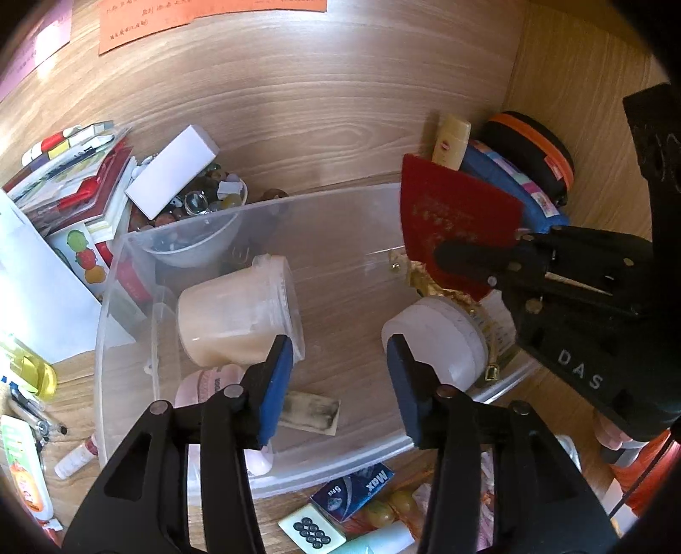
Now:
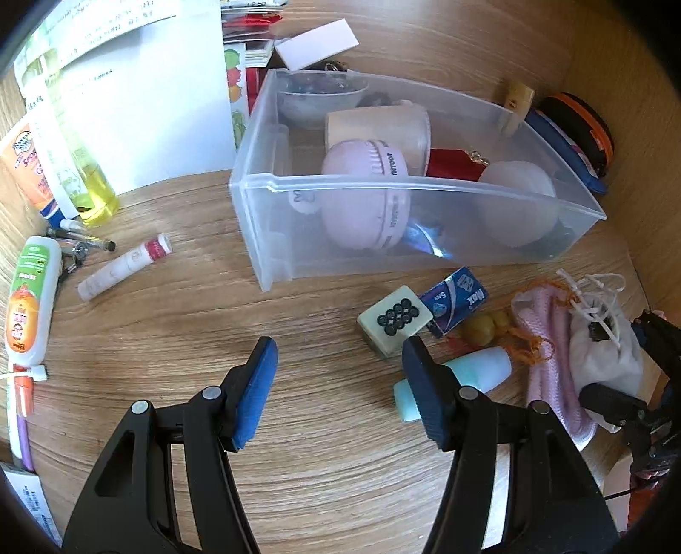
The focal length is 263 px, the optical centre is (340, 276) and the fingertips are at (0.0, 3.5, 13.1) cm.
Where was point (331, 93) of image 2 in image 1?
[195, 242]
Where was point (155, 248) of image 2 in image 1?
[92, 448]
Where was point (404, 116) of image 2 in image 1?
[253, 292]
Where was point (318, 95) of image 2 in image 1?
[182, 249]
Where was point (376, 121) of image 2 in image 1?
[223, 306]
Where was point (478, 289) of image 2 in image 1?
[379, 472]
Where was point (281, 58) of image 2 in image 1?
[136, 204]
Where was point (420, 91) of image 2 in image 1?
[302, 203]
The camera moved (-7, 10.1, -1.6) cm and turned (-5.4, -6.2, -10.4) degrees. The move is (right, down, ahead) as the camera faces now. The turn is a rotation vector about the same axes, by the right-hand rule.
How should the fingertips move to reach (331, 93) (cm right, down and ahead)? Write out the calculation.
Same point in image 1: (195, 242)
Lens distortion: too large to triangulate
Depth ≈ 18.7 cm
Right of the camera ≈ -0.8 cm
Down from the camera ≈ -15.8 cm
Offset = (right, down, depth) − fingertips = (-0.8, -15.8, 18.7) − (0.0, 3.5, 13.1) = (-0.8, -19.3, 5.6) cm
If I closed now, would that point be between the fingertips? no
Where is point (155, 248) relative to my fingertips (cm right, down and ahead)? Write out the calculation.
Same point in image 1: (92, 448)
Lens distortion: too large to triangulate
Depth ≈ 13.6 cm
Right of the camera ≈ -11.8 cm
Down from the camera ≈ -1.8 cm
Offset = (right, down, depth) − fingertips = (-11.8, -1.8, 13.6) − (0.0, 3.5, 13.1) = (-11.8, -5.3, 0.5) cm
If I closed now, would that point be between the fingertips? no
